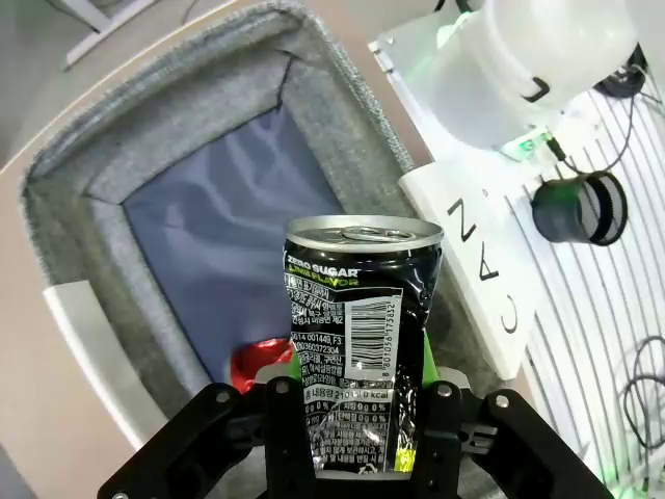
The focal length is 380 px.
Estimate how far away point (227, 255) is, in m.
0.278
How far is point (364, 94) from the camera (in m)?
0.184
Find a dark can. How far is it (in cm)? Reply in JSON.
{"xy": [361, 274], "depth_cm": 9.7}
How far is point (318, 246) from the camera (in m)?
0.099
